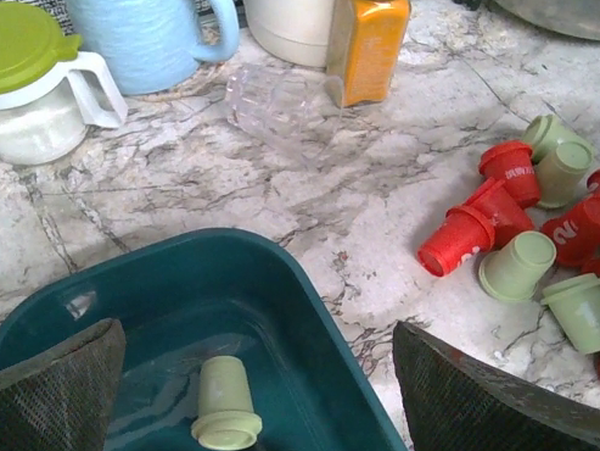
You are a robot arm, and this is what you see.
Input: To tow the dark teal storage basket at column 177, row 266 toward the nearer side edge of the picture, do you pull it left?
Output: Yes.
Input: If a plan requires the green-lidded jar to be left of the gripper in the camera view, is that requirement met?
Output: Yes.
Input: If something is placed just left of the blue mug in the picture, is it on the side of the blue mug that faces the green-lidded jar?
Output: Yes.
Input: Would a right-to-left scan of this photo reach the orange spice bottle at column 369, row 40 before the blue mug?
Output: Yes.
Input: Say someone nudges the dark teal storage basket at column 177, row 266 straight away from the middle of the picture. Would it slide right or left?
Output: Left.
